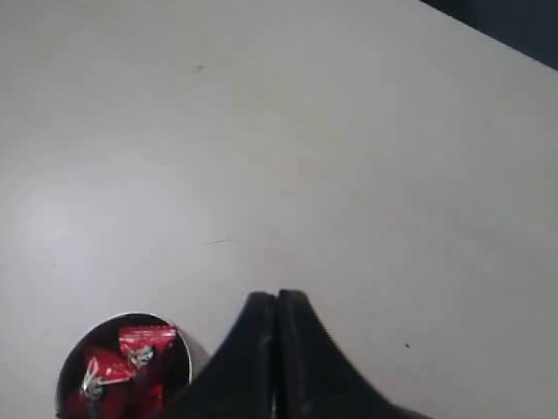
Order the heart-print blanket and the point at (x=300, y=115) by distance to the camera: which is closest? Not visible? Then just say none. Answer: none
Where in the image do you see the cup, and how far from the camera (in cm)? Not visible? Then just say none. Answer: (x=67, y=376), 25 cm
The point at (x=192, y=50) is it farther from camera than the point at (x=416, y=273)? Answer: Yes
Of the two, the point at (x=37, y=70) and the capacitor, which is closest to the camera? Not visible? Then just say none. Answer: none
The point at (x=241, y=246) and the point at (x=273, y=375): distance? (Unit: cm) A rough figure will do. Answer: I'd say 27 cm.
